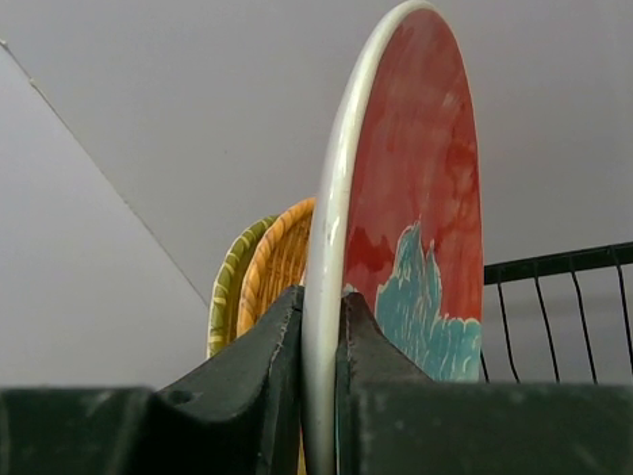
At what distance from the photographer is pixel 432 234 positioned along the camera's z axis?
241mm

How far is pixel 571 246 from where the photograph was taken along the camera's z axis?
1.315 feet

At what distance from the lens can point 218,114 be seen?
393mm

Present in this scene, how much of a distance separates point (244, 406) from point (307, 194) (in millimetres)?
357

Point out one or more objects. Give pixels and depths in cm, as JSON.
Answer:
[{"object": "red plate", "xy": [415, 184], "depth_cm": 21.9}, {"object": "yellow-orange plates", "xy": [276, 265], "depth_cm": 28.0}]

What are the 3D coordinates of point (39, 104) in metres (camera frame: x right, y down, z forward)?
(-0.205, -0.098, 0.404)

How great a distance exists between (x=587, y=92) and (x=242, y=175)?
9.91 inches

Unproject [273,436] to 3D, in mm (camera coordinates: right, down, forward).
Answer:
(-7, 31, 82)

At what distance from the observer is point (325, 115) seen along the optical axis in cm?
37.8

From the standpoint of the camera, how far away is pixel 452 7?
0.32m

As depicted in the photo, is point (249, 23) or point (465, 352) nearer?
point (465, 352)

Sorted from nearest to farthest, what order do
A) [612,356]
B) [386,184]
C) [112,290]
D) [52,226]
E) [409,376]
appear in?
[409,376] → [386,184] → [52,226] → [112,290] → [612,356]

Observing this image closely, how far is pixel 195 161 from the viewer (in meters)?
0.42

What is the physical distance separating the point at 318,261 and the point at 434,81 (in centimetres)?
13.0

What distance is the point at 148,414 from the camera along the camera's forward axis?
1.54 inches

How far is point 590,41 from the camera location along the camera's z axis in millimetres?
310

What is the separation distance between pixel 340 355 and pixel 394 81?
11.5 centimetres

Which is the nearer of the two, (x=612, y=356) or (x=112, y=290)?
(x=112, y=290)
